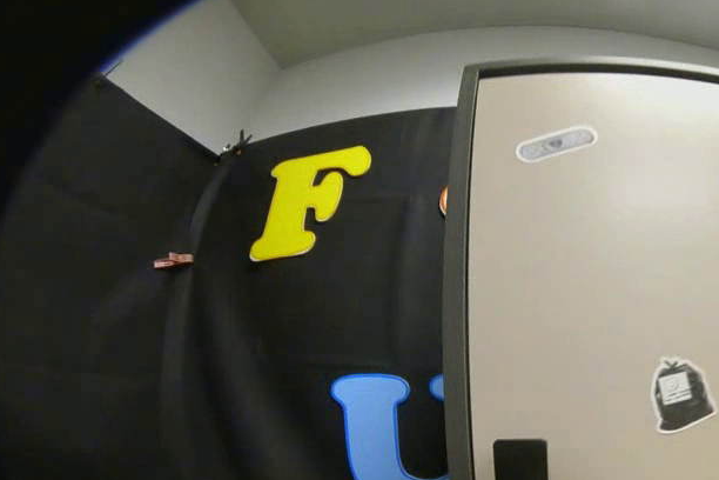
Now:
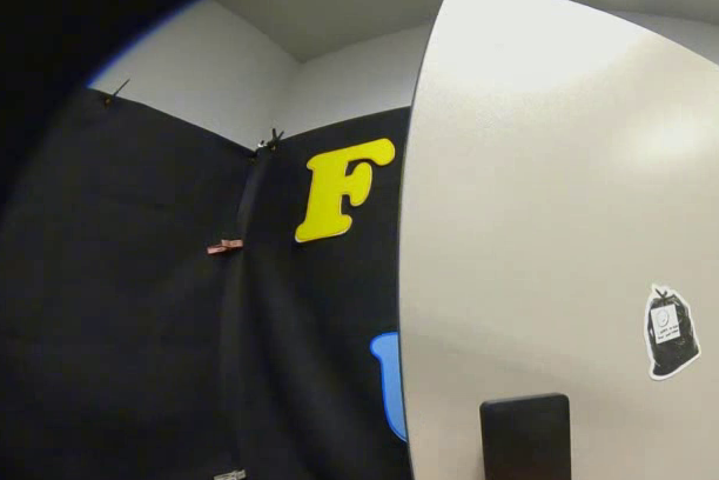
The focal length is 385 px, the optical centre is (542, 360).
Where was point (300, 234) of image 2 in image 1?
[256, 251]
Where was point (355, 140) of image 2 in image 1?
[328, 147]
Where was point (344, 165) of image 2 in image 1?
[313, 174]
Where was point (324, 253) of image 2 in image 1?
[285, 275]
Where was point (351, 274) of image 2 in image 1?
[316, 301]
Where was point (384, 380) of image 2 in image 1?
[349, 426]
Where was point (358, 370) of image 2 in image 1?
[316, 412]
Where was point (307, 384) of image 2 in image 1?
[257, 423]
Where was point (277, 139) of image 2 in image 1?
[244, 143]
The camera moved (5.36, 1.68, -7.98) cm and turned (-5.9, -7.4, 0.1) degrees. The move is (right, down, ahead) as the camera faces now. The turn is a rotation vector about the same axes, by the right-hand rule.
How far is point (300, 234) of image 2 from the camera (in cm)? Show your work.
In image 1: (256, 251)
Lens distortion: too large to triangulate
Estimated depth ~ 74.9 cm
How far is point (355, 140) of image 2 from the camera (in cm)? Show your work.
In image 1: (328, 147)
Lens distortion: too large to triangulate
Estimated depth ~ 72.7 cm
